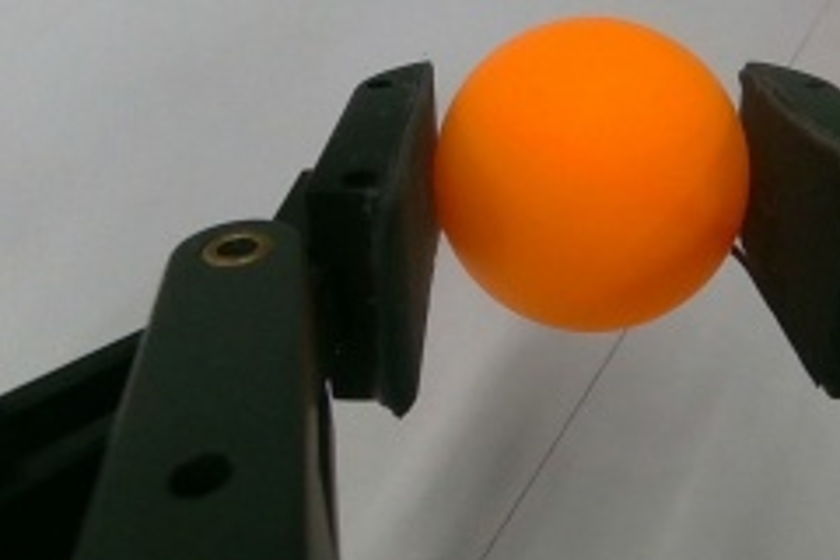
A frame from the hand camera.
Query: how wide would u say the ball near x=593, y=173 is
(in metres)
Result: It measures about 0.040 m.
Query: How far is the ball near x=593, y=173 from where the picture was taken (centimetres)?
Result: I'd estimate 8.9 cm.
